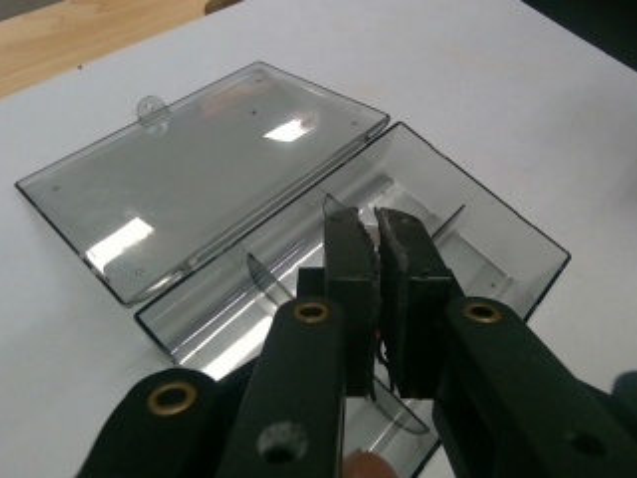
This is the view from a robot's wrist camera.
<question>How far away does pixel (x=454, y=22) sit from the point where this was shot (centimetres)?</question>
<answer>39.8 centimetres, roughly.</answer>
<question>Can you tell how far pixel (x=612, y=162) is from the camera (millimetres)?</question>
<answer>336 millimetres.</answer>
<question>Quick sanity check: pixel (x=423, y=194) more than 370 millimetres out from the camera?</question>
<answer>No</answer>
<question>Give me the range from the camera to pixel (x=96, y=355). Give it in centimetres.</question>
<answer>That's 20.6 centimetres.</answer>
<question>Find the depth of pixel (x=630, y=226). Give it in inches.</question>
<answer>Depth: 12.0 inches.</answer>
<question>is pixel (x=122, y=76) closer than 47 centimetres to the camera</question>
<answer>Yes</answer>
